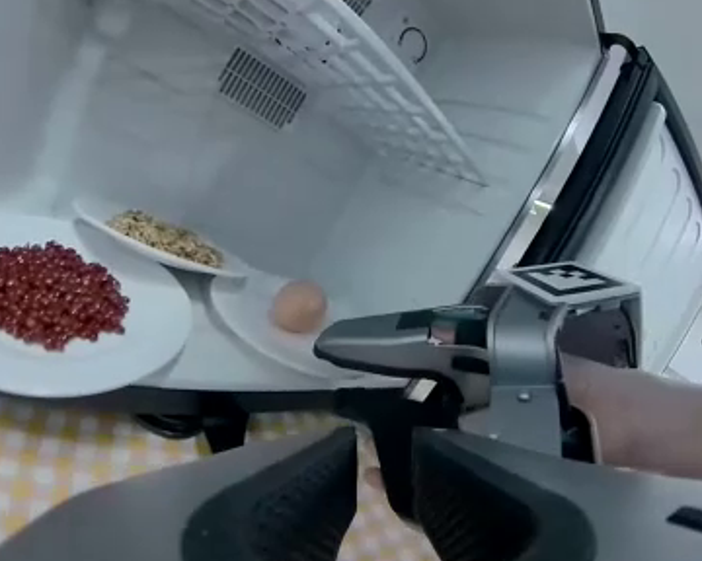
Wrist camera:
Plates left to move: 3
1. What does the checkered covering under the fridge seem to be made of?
It seems to be made of fabric.
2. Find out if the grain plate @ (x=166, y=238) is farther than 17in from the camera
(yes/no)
no
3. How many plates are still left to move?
3 plates
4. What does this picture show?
A gripper is in front of a small open fridge holding plates of red berry-like beads, grains and an egg, with another gripper device and part of a person's arm on the right.
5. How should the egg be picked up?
Grip it gently so that the shell doesn't crack.
